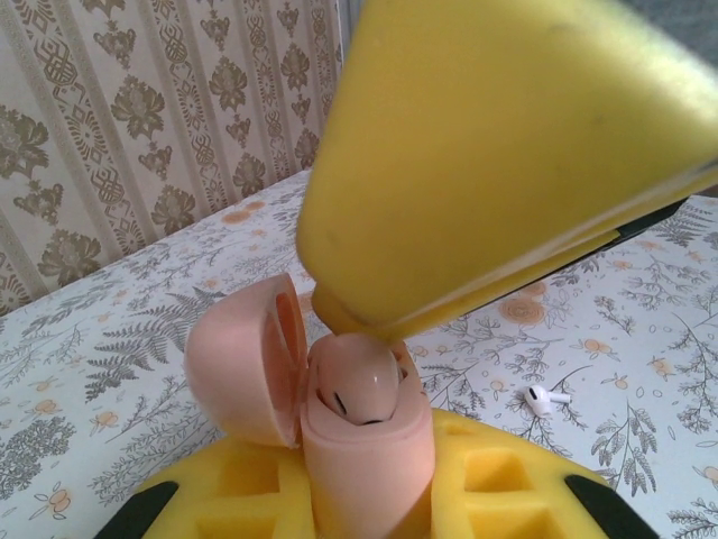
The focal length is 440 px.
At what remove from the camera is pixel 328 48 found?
767mm

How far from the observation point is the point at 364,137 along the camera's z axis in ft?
0.13

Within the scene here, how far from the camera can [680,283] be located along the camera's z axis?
1.352 feet

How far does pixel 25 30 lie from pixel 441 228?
0.56 metres

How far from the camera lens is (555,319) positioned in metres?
0.38

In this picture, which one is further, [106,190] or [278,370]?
[106,190]

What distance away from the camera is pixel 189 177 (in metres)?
0.61

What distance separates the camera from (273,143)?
71.7 centimetres

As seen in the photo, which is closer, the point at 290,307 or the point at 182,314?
the point at 290,307

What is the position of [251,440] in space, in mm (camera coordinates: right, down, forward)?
(-16, 25, 64)

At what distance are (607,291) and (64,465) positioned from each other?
1.526ft

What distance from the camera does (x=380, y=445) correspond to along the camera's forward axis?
0.189 ft

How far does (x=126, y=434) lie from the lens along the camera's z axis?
314mm

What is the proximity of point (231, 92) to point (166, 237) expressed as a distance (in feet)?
0.75

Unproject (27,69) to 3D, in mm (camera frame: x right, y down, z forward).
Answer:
(-332, -199, 429)

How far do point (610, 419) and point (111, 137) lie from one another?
1.875 feet

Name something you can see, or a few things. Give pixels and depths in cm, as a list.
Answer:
- seated earbud (361, 391): 6.1 cm
- open pink charging case (349, 439): 5.8 cm
- loose earbud (546, 395): 30.0 cm

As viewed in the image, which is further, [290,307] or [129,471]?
[129,471]
